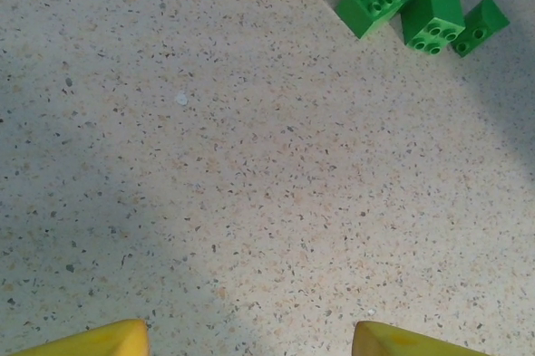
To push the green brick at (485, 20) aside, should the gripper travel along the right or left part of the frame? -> right
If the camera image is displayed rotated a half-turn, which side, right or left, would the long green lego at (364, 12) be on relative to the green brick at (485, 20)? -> right
